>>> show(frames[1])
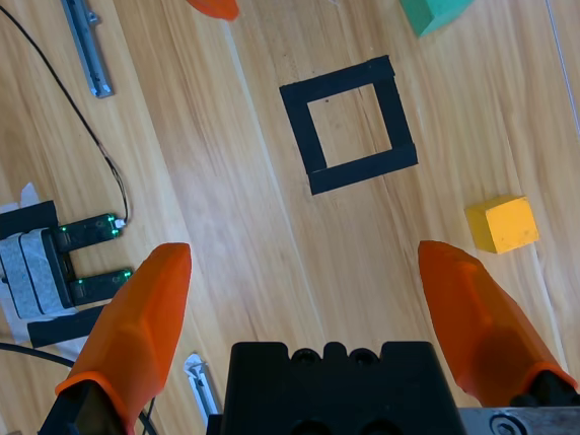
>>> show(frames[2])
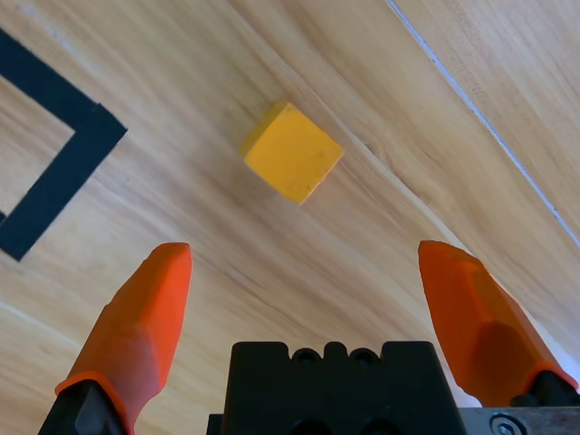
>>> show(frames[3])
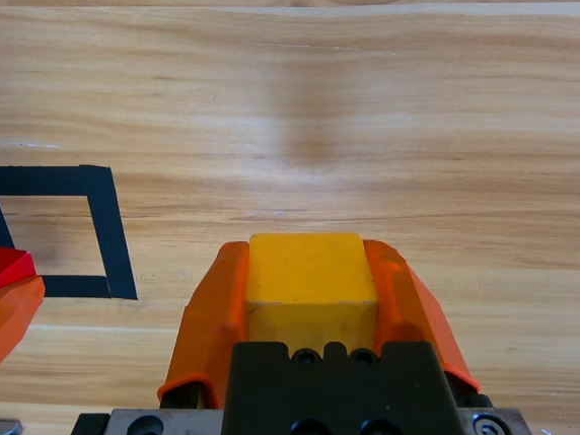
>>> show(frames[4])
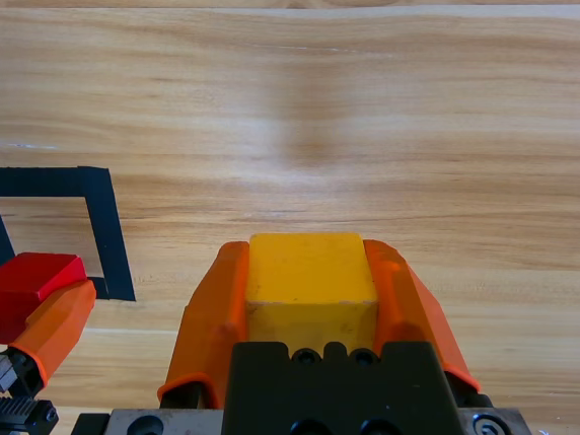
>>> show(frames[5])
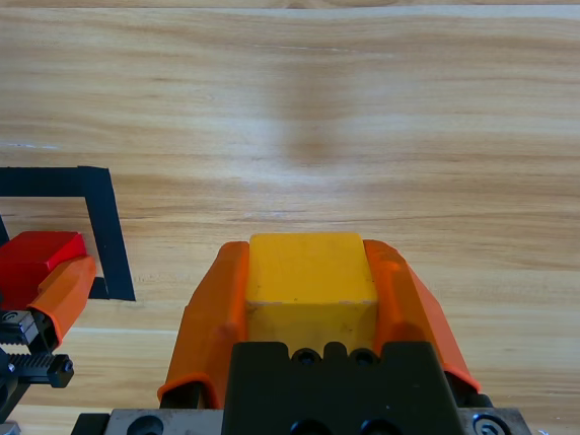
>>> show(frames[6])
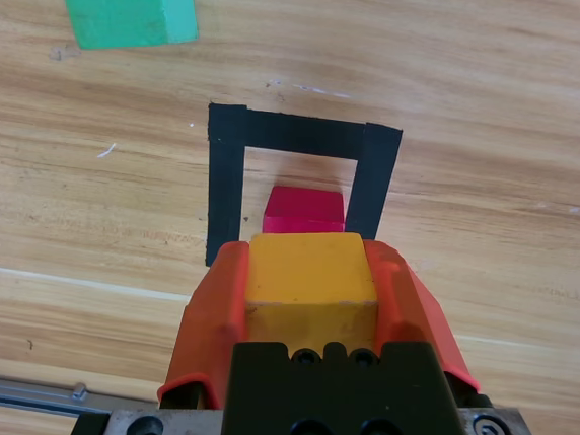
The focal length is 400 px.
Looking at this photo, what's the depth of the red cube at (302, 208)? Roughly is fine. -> ~20 cm
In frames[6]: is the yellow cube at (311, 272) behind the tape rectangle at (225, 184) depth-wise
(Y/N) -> N
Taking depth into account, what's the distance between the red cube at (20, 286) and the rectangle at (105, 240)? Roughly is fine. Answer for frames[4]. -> ~6 cm
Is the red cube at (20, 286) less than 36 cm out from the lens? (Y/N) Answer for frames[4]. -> Y
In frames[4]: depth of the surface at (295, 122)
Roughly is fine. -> ~23 cm
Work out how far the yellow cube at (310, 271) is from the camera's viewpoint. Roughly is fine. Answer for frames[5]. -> ~13 cm
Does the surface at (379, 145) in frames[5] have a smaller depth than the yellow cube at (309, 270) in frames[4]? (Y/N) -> N
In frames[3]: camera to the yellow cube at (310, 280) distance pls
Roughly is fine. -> ~13 cm
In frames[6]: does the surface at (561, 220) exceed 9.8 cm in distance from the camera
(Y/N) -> Y
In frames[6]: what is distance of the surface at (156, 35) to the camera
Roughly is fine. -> ~16 cm
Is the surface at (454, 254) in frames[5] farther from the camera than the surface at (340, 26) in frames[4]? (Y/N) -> Y
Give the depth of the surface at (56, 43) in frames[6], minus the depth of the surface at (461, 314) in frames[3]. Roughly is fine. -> -8 cm
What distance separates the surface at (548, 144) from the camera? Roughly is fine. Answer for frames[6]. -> ~21 cm
